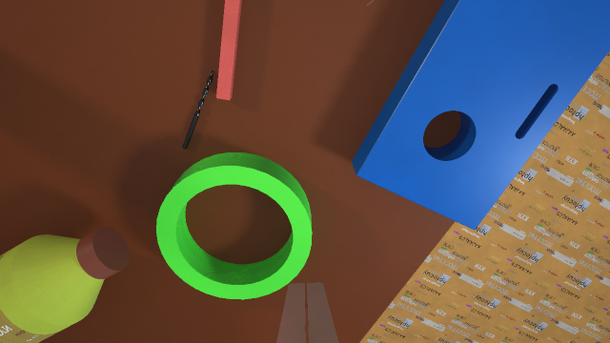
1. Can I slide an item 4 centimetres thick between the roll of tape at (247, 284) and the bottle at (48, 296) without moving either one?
No.
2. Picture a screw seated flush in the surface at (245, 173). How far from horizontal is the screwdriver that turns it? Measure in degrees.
90
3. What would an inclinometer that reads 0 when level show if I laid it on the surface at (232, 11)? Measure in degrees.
0
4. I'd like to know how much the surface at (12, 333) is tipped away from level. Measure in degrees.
15
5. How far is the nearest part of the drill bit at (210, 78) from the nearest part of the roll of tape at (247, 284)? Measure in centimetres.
1
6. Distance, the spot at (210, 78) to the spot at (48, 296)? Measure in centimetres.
16
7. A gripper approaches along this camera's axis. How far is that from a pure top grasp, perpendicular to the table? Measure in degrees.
23
